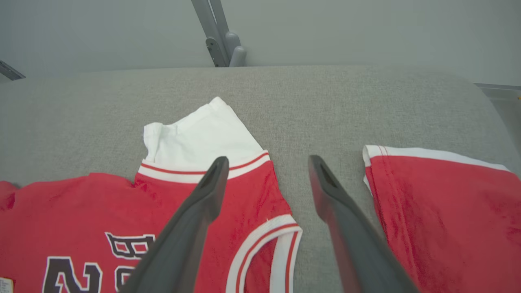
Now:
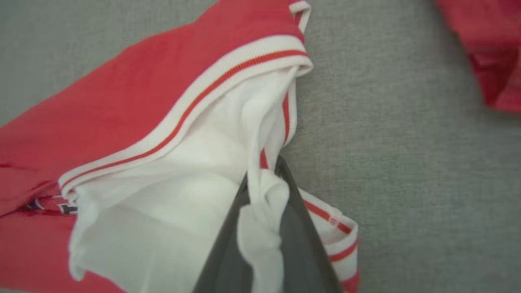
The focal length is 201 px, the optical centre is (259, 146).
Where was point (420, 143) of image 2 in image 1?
out of view
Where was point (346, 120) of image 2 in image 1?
out of view
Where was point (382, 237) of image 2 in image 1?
out of view
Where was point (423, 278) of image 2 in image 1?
out of view
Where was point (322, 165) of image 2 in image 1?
out of view
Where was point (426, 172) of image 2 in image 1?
out of view
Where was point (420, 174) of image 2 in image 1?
out of view
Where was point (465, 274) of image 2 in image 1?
out of view
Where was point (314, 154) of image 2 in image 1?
out of view
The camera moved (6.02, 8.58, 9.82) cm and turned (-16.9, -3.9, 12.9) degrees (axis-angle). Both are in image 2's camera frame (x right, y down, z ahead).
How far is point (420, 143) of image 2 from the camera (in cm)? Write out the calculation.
Same point in image 1: out of view, so can't triangulate
Depth by eye: about 9.7 cm
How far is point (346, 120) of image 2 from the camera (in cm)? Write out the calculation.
Same point in image 1: out of view, so can't triangulate
Depth by eye: about 10.5 cm
